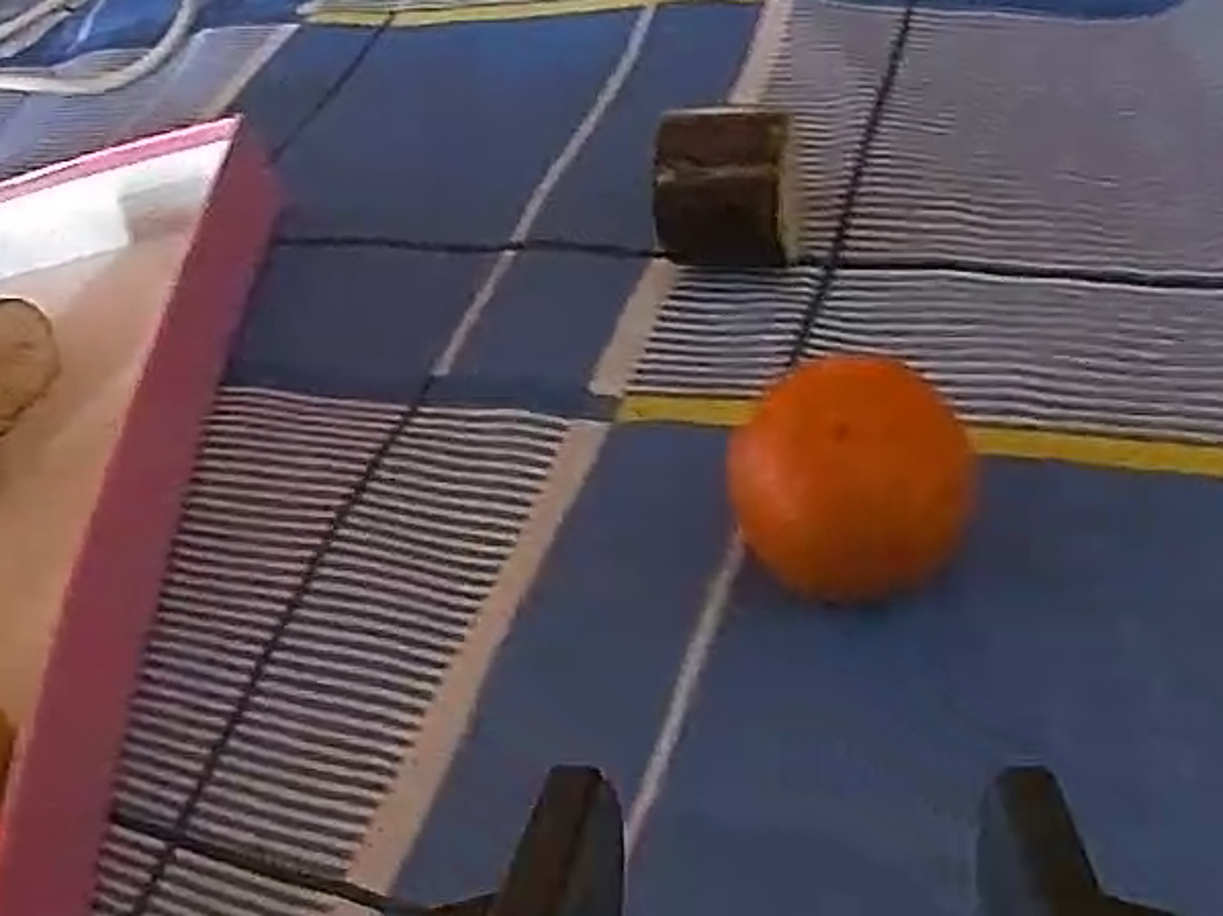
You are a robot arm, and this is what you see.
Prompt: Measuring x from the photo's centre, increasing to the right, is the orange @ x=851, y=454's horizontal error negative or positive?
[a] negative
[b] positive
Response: b

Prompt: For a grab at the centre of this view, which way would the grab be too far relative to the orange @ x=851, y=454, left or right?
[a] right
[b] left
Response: b

